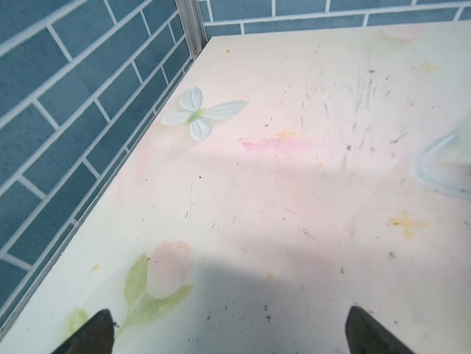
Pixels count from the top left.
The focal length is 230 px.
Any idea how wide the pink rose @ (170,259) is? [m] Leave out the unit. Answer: 0.038
